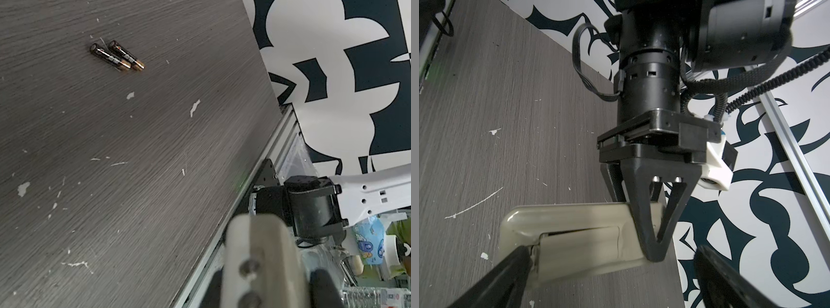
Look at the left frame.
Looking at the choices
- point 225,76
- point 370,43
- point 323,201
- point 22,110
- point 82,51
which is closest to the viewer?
point 22,110

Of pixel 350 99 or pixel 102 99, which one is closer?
pixel 102 99

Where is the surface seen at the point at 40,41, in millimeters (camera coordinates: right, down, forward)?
(-142, -95, 309)

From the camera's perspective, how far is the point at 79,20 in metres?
0.339

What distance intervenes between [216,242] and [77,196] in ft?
0.703

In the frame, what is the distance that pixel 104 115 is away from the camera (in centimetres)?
35.3

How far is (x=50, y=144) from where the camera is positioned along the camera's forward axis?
12.17 inches

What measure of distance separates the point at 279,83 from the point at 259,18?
0.496 ft

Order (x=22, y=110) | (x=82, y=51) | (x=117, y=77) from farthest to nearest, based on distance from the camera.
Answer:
(x=117, y=77) → (x=82, y=51) → (x=22, y=110)

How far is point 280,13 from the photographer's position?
674 millimetres

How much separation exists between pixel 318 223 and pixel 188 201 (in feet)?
0.611

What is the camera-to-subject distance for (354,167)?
30.56 inches

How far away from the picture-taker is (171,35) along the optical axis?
0.449 m

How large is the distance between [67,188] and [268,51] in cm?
55.5

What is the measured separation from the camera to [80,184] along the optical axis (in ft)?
1.075

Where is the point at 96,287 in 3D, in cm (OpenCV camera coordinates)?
(-9.2, 10.8, 33.2)

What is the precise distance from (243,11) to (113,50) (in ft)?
1.184

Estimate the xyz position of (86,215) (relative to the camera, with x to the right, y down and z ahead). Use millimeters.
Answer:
(-103, 48, 330)

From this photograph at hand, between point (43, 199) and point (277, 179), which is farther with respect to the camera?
point (277, 179)

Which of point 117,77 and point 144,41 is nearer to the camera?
point 117,77

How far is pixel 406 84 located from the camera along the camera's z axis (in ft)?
2.025

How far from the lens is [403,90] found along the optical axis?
24.66 inches

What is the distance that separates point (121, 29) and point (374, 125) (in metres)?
0.591
